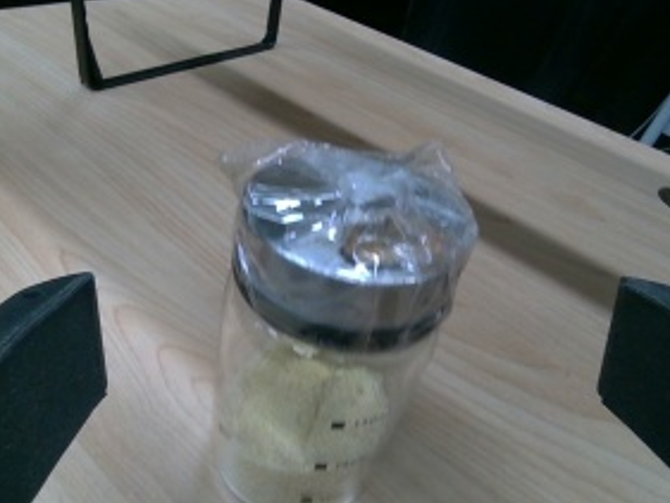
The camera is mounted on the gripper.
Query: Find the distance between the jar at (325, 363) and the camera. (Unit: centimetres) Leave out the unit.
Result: 11.5
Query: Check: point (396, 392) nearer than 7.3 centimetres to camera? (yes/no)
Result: No.
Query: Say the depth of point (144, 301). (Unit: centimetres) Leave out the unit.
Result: 22.6
